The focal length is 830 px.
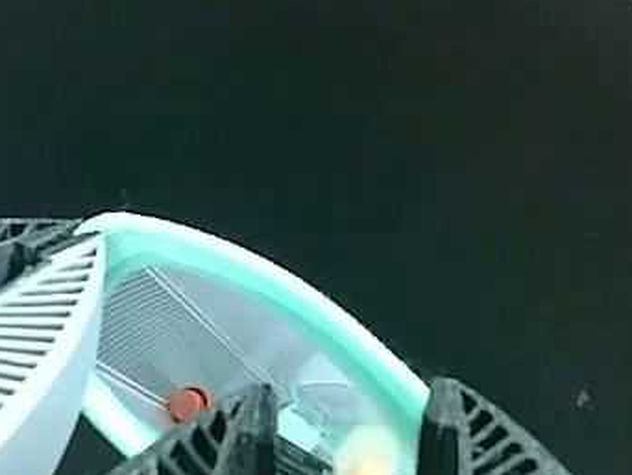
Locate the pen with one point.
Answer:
(303, 466)

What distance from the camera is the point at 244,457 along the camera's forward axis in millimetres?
126

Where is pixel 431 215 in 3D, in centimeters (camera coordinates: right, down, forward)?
(5.9, -1.1, 42.8)

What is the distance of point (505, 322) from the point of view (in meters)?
0.39

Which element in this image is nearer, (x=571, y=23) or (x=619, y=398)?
(x=619, y=398)

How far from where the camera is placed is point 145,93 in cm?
48.5

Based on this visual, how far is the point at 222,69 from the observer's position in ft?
1.62

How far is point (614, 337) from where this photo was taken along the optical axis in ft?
1.26

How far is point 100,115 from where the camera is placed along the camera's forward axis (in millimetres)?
477

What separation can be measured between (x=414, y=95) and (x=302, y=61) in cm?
7.0

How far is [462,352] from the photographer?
384 millimetres

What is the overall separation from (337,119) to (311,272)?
3.99 inches

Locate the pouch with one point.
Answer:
[283, 320]

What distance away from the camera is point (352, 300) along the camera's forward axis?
0.40m

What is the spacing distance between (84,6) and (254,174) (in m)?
0.17

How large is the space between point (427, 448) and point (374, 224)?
0.30 m

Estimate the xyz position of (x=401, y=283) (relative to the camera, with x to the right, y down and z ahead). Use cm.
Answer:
(4.2, 2.3, 40.6)
